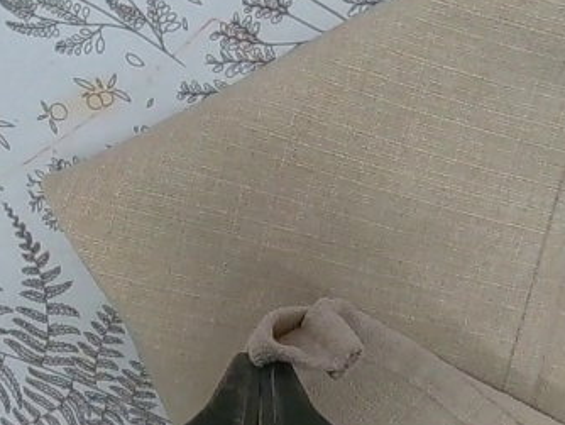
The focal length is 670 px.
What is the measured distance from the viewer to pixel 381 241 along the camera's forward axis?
0.22m

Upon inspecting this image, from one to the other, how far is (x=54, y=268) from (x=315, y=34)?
0.12 m

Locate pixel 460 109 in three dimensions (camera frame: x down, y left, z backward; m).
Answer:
(-0.032, -0.057, -0.217)

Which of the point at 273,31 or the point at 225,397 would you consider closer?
the point at 225,397

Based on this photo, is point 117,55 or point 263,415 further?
point 117,55

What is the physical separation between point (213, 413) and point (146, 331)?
11.2cm

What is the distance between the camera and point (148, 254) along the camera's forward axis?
20.6 cm

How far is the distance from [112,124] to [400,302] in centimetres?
11.1

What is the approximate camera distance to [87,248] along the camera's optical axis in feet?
0.67

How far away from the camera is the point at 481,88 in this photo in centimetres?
21.7

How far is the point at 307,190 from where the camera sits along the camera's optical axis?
21.2cm

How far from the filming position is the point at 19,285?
22.2cm

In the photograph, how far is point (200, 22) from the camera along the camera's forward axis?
0.22 meters

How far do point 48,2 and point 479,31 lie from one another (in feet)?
0.46

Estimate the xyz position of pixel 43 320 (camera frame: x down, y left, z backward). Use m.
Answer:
(0.037, 0.082, -0.222)

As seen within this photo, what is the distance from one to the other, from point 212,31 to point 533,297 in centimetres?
13.5

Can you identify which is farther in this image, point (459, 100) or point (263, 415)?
point (459, 100)

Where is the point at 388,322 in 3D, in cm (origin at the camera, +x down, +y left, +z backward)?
(3.6, -3.5, -21.6)

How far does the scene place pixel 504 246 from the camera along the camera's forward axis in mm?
216

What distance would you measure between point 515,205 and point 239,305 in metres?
0.09

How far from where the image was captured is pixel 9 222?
22.2 centimetres
